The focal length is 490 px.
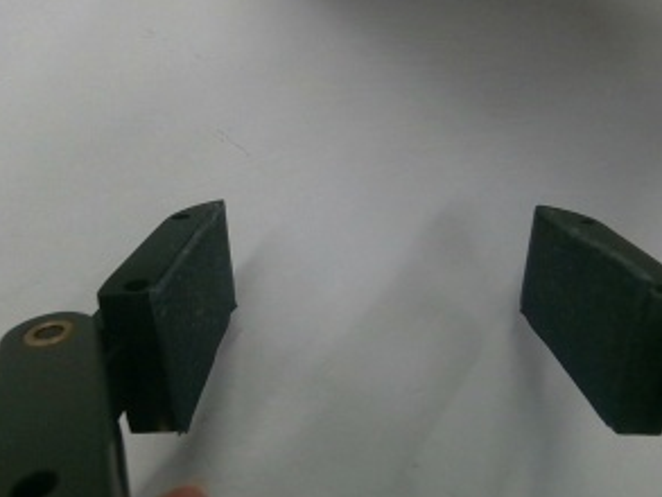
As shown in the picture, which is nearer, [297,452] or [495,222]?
[297,452]

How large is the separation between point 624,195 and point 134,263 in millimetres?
126

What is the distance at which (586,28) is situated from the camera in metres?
0.161

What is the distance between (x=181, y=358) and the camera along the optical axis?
0.076 metres

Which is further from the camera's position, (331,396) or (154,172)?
(154,172)

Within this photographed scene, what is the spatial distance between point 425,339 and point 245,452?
4.6 centimetres

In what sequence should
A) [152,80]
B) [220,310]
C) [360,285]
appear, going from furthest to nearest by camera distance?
[152,80] → [360,285] → [220,310]

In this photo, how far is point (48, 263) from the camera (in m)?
0.113

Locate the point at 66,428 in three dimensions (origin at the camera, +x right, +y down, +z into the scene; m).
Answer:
(-0.028, 0.019, 0.053)

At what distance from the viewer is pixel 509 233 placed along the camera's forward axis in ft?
0.410

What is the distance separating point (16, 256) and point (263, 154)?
0.204ft

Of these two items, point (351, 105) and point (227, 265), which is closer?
point (227, 265)

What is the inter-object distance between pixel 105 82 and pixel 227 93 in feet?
0.110

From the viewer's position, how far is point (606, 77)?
0.152m

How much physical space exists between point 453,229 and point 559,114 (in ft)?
0.180

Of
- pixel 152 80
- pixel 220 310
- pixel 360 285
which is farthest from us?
pixel 152 80

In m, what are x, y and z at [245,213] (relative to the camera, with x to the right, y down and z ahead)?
(-0.021, -0.009, 0.122)

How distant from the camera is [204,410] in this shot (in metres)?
0.102

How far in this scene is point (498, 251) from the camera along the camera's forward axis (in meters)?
0.122

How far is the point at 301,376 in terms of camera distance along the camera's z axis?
0.106 metres

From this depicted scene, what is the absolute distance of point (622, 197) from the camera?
132 mm

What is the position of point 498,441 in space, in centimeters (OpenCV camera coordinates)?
(3.5, 4.1, 10.2)
